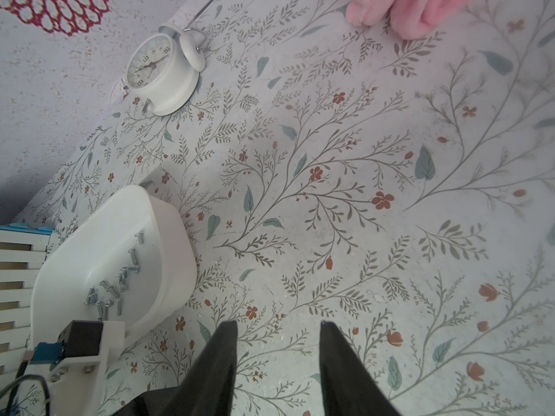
[request] Depth ordering question: the surface at column 481, row 192 in front of the box at column 162, row 231 relative to the camera?
[reply] yes
[request] Depth ordering question: the surface at column 429, row 189 in front of the surface at column 267, row 293 relative to the camera?
[reply] yes
[request] Can you tell how far the surface at column 520, row 238 is from the camera?
[reply] approx. 7.3 inches
[request] The surface at column 84, row 386 is how far from the camera?
[reply] approx. 8.2 inches
